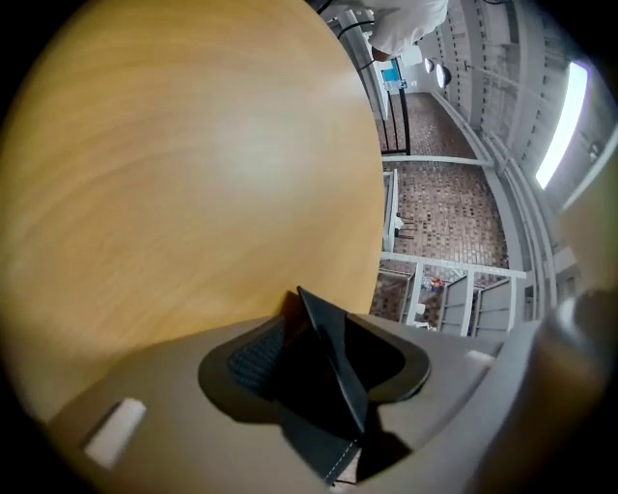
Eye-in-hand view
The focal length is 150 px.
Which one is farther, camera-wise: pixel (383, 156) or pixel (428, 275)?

pixel (383, 156)

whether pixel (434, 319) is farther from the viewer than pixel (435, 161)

no

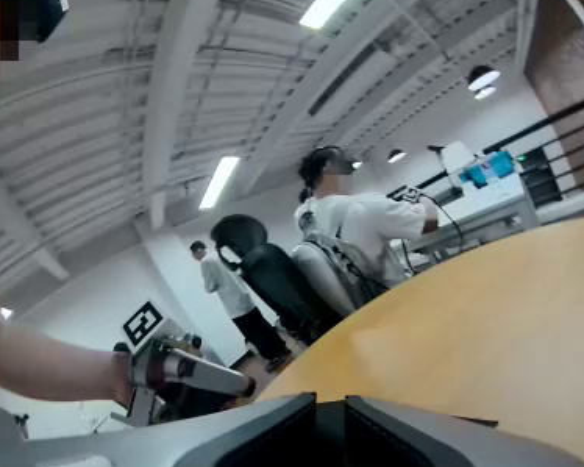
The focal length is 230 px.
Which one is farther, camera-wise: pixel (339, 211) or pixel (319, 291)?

pixel (339, 211)

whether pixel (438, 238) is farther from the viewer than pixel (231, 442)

yes

